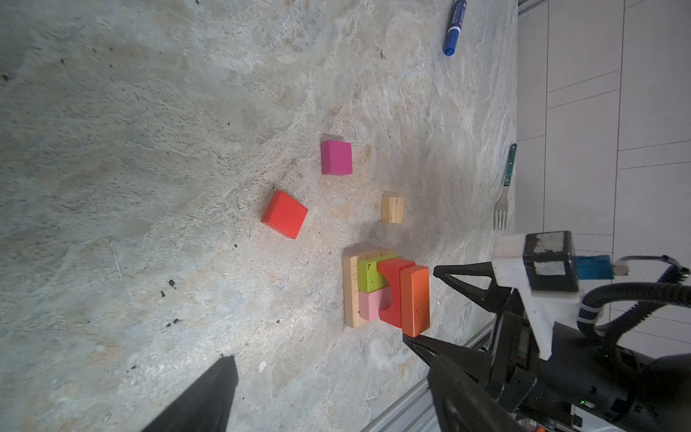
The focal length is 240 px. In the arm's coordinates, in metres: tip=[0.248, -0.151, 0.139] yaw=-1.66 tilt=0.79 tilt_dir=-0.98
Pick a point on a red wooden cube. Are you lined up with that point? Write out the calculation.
Red wooden cube: pixel (285, 214)
Where the gripper would land, going straight down: (229, 297)
Gap right in the picture ≈ 0.042 m
Gap up in the picture ≈ 0.063 m
Picture right, in the arm's axes = (cos(yaw), sin(yaw)) = (cos(-1.66), sin(-1.66)) = (-0.089, -0.996)
Picture up, in the arm's axes = (-sin(yaw), cos(yaw)) = (0.996, -0.089)
Move = gap right × picture right + gap up × picture up = 0.042 × (-0.089, -0.996) + 0.063 × (0.996, -0.089) = (0.059, -0.047) m
Goal = tip + move = (0.248, -0.151) + (0.059, -0.047) = (0.307, -0.198) m
Length of the move = √(0.059² + (-0.047)²) = 0.075 m
Lined up (within 0.02 m)? 0.075 ≥ 0.02, so no
